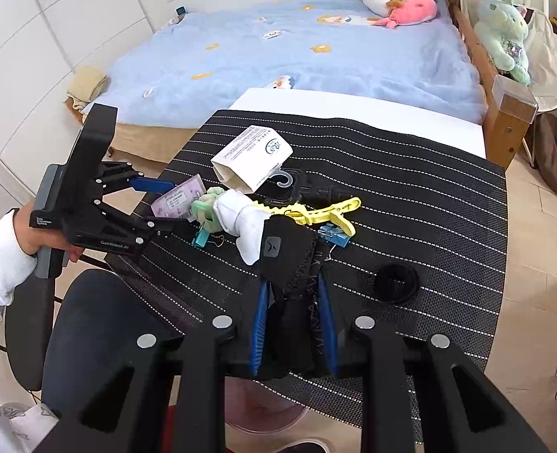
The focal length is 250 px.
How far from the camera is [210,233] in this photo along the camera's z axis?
9.81 inches

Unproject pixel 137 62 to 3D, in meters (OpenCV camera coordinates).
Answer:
(-0.812, -0.904, 1.017)

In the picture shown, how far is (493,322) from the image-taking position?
0.139 meters

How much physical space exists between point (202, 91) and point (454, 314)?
27.20 inches

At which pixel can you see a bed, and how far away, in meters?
(291, 56), 0.602 meters

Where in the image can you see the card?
[179,198]

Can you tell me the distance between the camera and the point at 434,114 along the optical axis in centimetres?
26.8

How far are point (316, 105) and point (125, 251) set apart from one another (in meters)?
0.306

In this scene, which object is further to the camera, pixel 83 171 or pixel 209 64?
pixel 209 64

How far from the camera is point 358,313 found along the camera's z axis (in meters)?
0.086

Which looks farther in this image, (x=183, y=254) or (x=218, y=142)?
(x=218, y=142)

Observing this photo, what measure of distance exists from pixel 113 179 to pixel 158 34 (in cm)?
172.4

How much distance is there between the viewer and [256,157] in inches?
9.34

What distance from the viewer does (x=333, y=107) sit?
0.317 m

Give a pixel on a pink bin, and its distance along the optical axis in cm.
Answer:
(266, 410), 49.0 cm

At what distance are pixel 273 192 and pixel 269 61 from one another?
570mm

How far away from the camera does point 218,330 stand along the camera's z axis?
0.252 ft

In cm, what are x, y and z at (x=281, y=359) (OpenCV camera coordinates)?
(0.1, 5.6, 9.6)

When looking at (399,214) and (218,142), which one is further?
(218,142)

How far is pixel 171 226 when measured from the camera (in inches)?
9.53

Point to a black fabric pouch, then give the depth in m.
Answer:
(291, 271), 0.117 m
